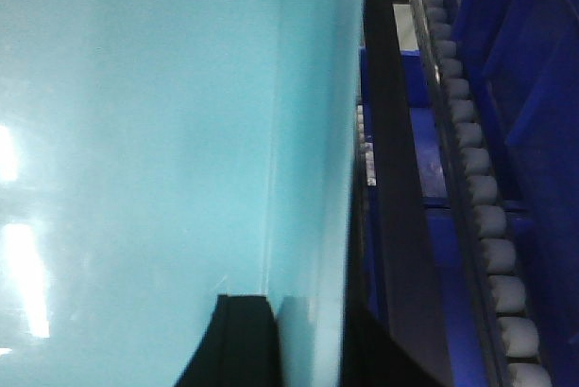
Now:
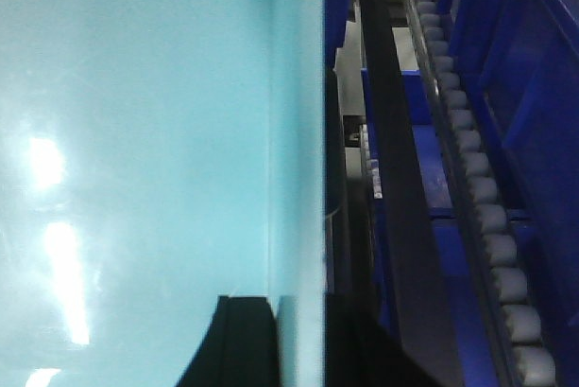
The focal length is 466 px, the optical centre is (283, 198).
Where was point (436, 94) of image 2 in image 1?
[437, 81]
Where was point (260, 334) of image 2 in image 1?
on the gripper
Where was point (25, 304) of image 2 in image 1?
out of view
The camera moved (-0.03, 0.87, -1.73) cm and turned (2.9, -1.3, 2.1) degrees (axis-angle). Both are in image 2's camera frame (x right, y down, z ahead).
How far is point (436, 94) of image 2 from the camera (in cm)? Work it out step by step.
Same point in image 1: (437, 81)
Lens distortion: small
With the camera's turn undone = (437, 81) rotated by (-2.9, 1.3, -2.1) degrees = (443, 99)
Parallax in x = 443 - 436 = 7 px, too small to triangulate
Depth by eye ≈ 57.2 cm
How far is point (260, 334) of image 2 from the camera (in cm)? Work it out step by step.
Same point in image 1: it moves with the camera, so can't triangulate
Depth by eye ≈ 9.4 cm
